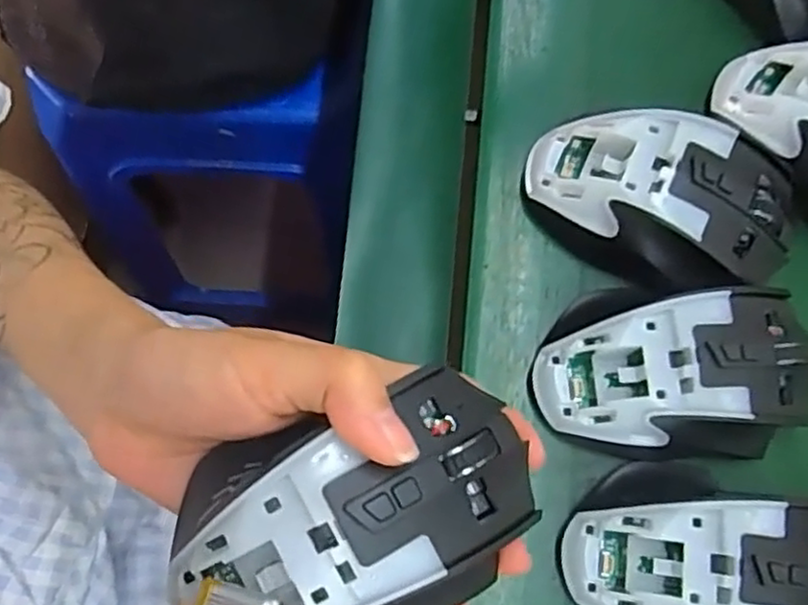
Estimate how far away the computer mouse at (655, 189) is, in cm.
30.6
